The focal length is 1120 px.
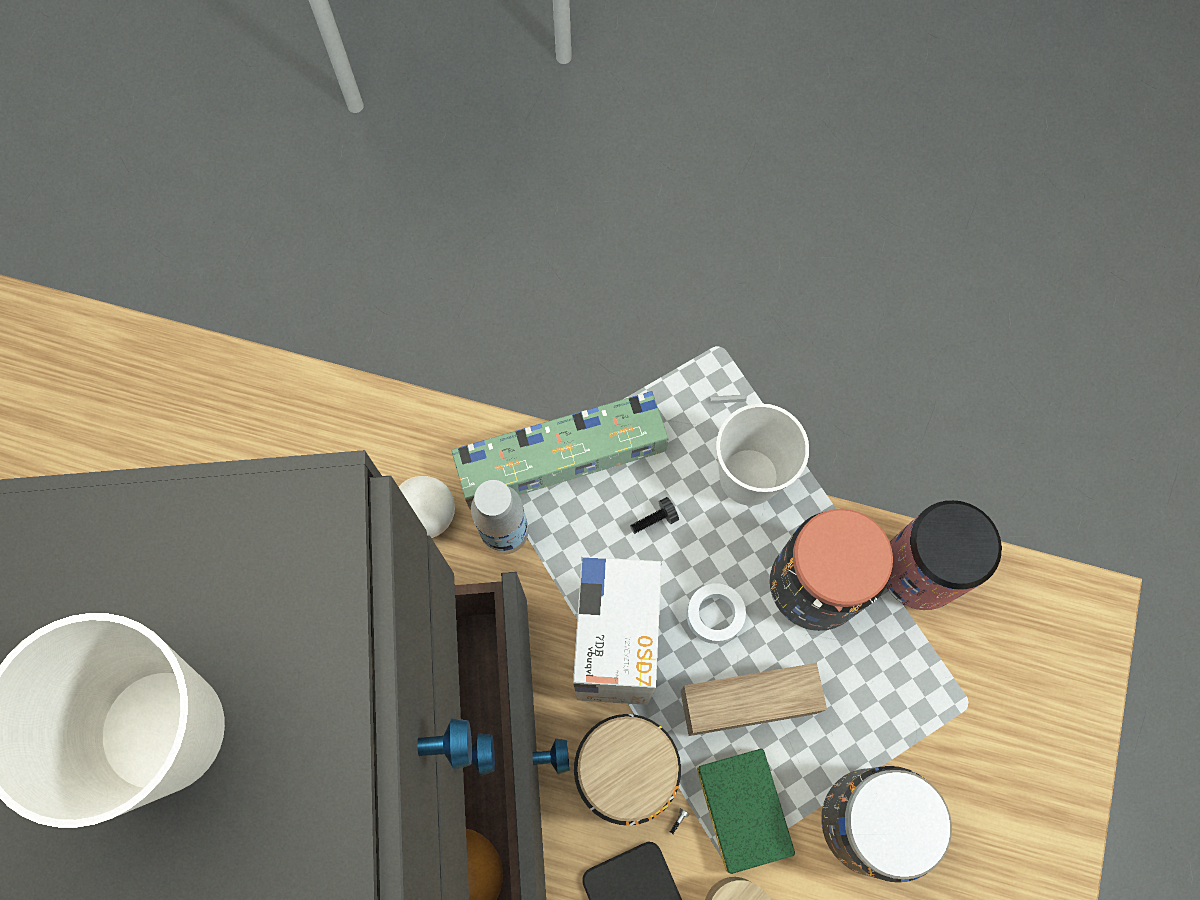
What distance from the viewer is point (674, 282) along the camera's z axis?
6.159 feet

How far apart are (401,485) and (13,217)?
4.301 feet

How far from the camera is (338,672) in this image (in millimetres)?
559

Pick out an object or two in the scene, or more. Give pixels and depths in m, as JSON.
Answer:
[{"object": "bottle", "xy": [499, 517], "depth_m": 0.916}, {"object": "ball", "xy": [430, 502], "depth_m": 0.975}]

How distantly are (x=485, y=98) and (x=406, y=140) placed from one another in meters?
0.160

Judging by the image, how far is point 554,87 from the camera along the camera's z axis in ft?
6.533

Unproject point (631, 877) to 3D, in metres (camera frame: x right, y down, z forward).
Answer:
(0.026, 0.353, 0.927)

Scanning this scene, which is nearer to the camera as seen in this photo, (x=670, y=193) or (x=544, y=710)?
(x=544, y=710)

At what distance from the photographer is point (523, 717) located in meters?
0.838

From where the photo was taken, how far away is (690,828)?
94.7 centimetres

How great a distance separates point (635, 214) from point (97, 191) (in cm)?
92.6

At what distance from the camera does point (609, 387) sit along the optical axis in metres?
1.821

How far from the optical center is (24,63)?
200.7 centimetres

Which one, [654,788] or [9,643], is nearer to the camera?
[9,643]

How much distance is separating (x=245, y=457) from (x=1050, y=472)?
4.185ft

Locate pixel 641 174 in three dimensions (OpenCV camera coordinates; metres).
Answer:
(0.072, -0.476, 1.939)

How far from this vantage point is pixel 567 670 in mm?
986

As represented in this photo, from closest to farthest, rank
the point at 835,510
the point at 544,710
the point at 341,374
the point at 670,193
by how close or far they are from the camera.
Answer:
1. the point at 835,510
2. the point at 544,710
3. the point at 341,374
4. the point at 670,193
